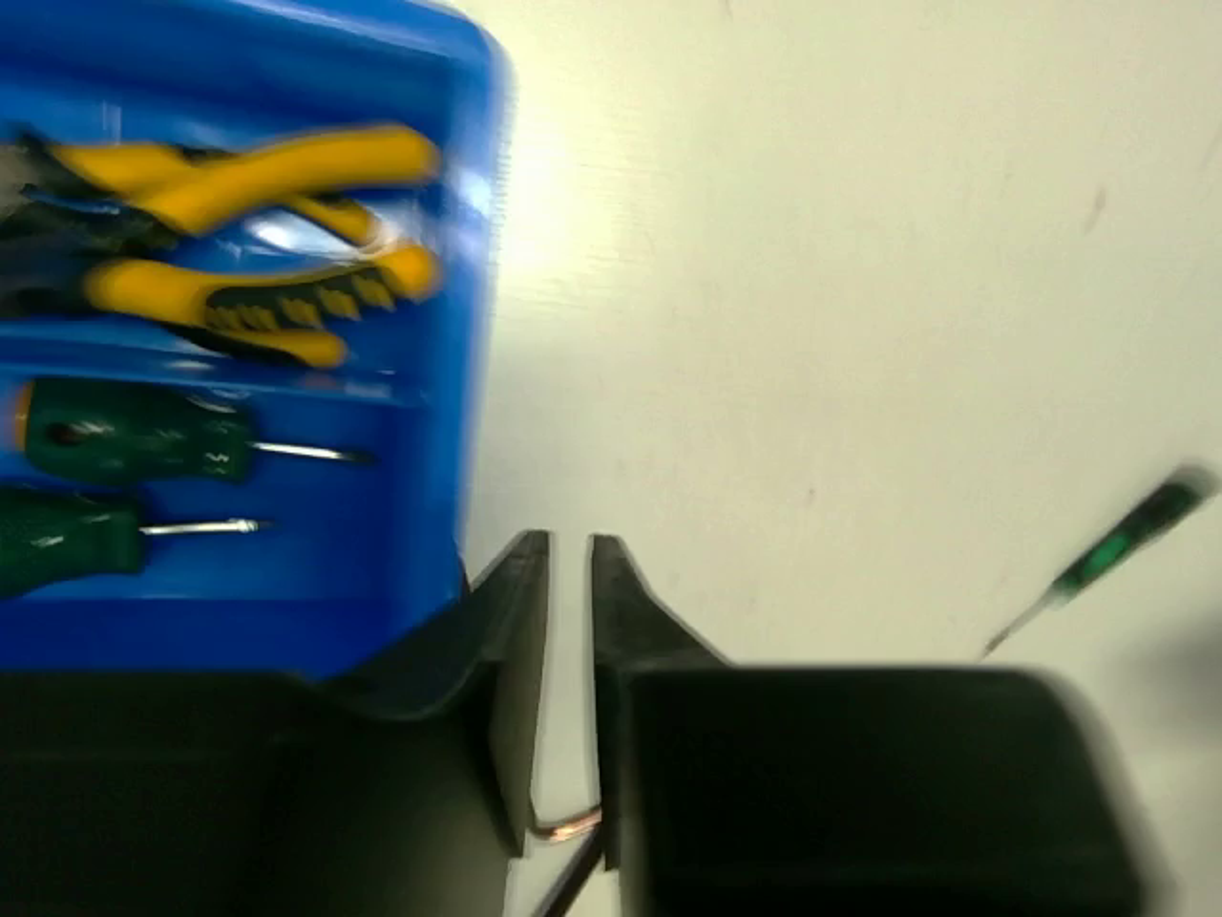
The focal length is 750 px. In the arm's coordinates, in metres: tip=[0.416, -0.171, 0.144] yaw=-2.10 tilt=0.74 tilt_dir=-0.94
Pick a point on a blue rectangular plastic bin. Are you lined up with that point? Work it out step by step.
Blue rectangular plastic bin: pixel (354, 564)
Going straight down, the gripper lands at: (458, 436)
Error right in the picture ≈ -0.039 m
Error up in the picture ≈ -0.042 m
Picture right, in the arm's axes = (cos(yaw), sin(yaw)) = (cos(-2.10), sin(-2.10)) = (-0.505, -0.863)
Picture up, in the arm's axes = (-sin(yaw), cos(yaw)) = (0.863, -0.505)
Move = error right × picture right + error up × picture up = -0.039 × (-0.505, -0.863) + (-0.042) × (0.863, -0.505) = (-0.017, 0.055) m
Goal = tip + move = (0.416, -0.171) + (-0.017, 0.055) = (0.399, -0.116) m
Distance to move = √((-0.017)² + 0.055²) = 0.058 m
Lined up (within 0.02 m)? 0.058 ≥ 0.02, so no
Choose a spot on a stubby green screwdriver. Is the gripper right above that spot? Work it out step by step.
Stubby green screwdriver: pixel (58, 535)
Going straight down, the gripper lands at: (458, 436)
Error right in the picture ≈ -0.118 m
Error up in the picture ≈ -0.016 m
Picture right, in the arm's axes = (cos(yaw), sin(yaw)) = (cos(-2.10), sin(-2.10)) = (-0.505, -0.863)
Picture up, in the arm's axes = (-sin(yaw), cos(yaw)) = (0.863, -0.505)
Move = error right × picture right + error up × picture up = -0.118 × (-0.505, -0.863) + (-0.016) × (0.863, -0.505) = (0.046, 0.110) m
Goal = tip + move = (0.416, -0.171) + (0.046, 0.110) = (0.462, -0.061) m
Distance to move = √(0.046² + 0.110²) = 0.119 m
Lined up (within 0.02 m)? 0.119 ≥ 0.02, so no
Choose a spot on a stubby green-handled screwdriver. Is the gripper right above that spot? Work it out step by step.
Stubby green-handled screwdriver: pixel (1190, 486)
Going straight down, the gripper lands at: (458, 436)
Error right in the picture ≈ 0.380 m
Error up in the picture ≈ -0.045 m
Picture right, in the arm's axes = (cos(yaw), sin(yaw)) = (cos(-2.10), sin(-2.10)) = (-0.505, -0.863)
Picture up, in the arm's axes = (-sin(yaw), cos(yaw)) = (0.863, -0.505)
Move = error right × picture right + error up × picture up = 0.380 × (-0.505, -0.863) + (-0.045) × (0.863, -0.505) = (-0.231, -0.305) m
Goal = tip + move = (0.416, -0.171) + (-0.231, -0.305) = (0.185, -0.476) m
Distance to move = √((-0.231)² + (-0.305)²) = 0.383 m
Lined up (within 0.02 m)? 0.383 ≥ 0.02, so no
